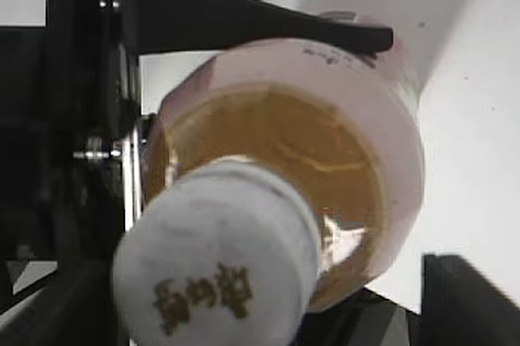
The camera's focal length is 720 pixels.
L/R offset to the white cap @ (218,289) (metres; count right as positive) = -0.007
